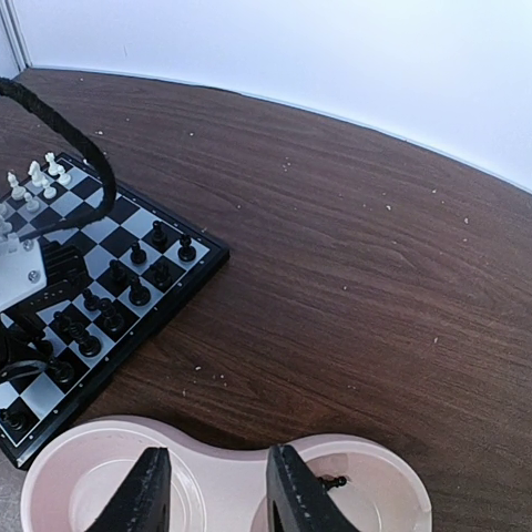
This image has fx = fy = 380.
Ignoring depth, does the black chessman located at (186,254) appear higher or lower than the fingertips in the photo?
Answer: higher
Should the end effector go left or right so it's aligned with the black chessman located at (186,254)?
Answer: left
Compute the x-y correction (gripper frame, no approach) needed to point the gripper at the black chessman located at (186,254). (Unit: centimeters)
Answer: left by 2.8; down by 4.9
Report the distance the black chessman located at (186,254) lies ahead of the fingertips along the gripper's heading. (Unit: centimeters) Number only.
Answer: 27.0
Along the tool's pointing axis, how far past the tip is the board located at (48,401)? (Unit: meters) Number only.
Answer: 0.147
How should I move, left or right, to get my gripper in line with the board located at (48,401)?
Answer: left
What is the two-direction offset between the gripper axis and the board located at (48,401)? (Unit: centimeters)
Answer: left by 14.0; down by 13.1
